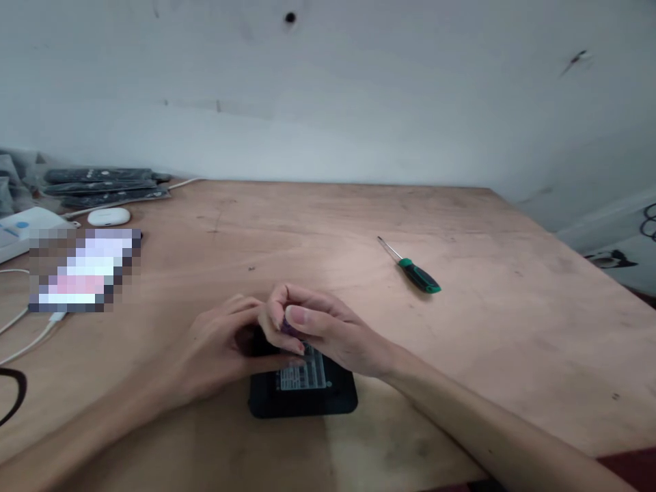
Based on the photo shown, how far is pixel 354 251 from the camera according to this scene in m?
0.398

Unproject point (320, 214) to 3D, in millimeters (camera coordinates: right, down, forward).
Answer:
(-18, -85, 449)

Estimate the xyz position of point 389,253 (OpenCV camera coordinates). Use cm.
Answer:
(10.7, 1.9, 41.4)

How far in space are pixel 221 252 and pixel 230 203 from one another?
6.31 inches

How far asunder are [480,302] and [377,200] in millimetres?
326

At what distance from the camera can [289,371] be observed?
0.226m

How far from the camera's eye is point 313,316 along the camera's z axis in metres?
0.153

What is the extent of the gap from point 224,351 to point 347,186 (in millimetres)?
514

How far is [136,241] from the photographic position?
1.037 ft

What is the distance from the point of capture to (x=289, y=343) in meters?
0.176

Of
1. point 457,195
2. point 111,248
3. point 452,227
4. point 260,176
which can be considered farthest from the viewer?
point 457,195

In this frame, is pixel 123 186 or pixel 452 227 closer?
pixel 123 186

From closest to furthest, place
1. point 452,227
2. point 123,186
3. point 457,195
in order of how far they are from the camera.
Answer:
point 123,186 < point 452,227 < point 457,195

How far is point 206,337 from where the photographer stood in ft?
0.602

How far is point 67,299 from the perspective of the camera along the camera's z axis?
24.1 centimetres

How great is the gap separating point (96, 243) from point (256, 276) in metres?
0.250

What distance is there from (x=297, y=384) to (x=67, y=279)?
35.5 cm

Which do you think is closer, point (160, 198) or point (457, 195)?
point (160, 198)

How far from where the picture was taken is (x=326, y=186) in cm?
53.6

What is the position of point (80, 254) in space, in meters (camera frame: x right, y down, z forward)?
(-0.355, 0.015, 0.252)

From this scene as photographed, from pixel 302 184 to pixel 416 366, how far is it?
47.7 cm

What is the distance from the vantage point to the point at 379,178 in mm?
592

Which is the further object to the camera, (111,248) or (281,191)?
(281,191)
